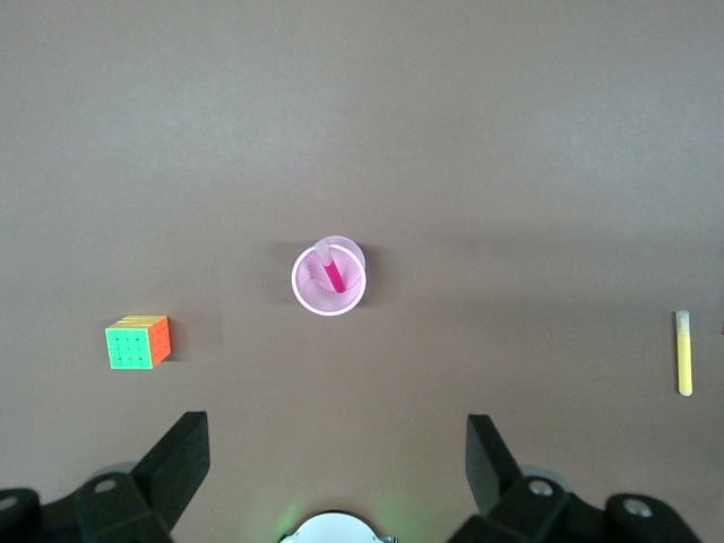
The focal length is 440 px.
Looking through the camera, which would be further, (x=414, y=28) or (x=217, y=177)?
(x=217, y=177)

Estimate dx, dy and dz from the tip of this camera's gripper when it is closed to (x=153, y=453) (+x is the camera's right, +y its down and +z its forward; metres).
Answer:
(-0.049, -0.013, -0.043)

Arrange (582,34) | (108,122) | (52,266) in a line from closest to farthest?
(582,34) < (108,122) < (52,266)

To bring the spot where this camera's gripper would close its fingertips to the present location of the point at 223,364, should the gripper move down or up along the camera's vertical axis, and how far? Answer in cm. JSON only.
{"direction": "down", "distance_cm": 7.1}

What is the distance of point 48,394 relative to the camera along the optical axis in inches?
26.81

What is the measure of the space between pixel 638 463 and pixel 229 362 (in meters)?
0.646

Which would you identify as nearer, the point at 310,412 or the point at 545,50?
the point at 545,50

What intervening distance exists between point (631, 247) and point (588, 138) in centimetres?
16.3

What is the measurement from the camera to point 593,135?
57.3 cm

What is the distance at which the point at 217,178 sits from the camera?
603 millimetres

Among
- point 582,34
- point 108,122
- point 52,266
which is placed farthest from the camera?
point 52,266

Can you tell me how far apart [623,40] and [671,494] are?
669mm

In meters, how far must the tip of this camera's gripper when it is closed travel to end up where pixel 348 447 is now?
0.556

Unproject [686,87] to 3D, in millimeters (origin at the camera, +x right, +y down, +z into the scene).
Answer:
(411, -242, 557)

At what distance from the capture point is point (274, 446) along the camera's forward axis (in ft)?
2.249

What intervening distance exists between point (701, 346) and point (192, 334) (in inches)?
29.34

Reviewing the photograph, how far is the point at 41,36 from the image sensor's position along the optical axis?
57.2 cm

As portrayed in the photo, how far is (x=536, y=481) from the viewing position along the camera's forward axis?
0.107 metres

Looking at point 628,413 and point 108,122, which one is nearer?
point 108,122

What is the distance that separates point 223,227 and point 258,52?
0.776ft

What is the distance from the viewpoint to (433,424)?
0.669 meters

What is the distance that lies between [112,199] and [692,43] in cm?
79.1

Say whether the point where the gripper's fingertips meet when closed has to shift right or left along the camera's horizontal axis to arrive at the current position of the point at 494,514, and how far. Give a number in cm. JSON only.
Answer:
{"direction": "right", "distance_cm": 3.8}

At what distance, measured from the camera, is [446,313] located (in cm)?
63.2

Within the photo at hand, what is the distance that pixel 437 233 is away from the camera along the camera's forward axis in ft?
1.994

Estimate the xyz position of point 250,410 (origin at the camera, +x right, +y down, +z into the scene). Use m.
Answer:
(-0.177, 0.206, 0.674)

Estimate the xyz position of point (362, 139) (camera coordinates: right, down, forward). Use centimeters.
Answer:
(-0.4, -18.3, 58.5)
